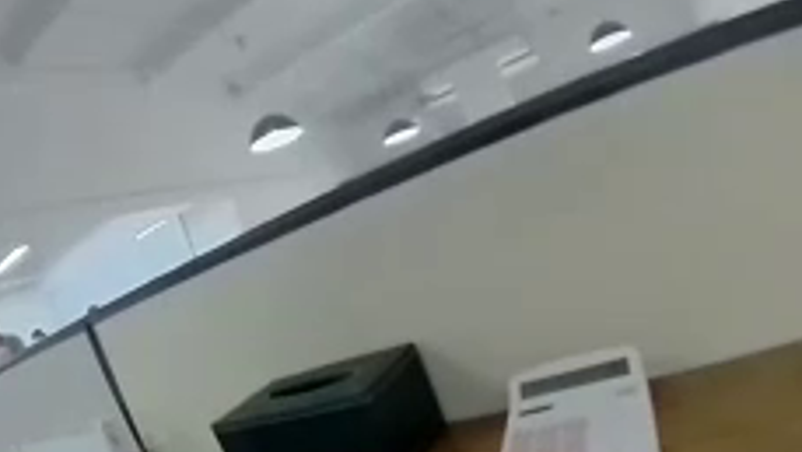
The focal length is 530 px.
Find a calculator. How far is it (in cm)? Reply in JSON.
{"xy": [586, 425], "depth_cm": 38.0}
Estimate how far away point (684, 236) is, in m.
0.412
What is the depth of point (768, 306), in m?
0.392
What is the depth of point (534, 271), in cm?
47.6
